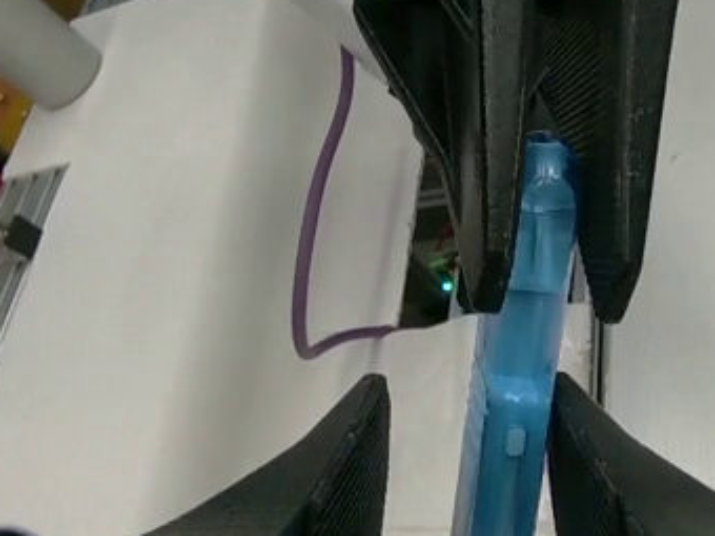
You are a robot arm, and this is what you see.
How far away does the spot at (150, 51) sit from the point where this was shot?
Roughly 83.3 centimetres.
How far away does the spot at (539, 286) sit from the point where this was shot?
Roughly 11.9 centimetres.
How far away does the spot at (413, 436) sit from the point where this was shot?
Roughly 47.6 centimetres.
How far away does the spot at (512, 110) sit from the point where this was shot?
Roughly 10.2 centimetres.
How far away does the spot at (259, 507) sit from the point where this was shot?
Roughly 8.7 centimetres.
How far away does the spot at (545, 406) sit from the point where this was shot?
Roughly 12.1 centimetres.
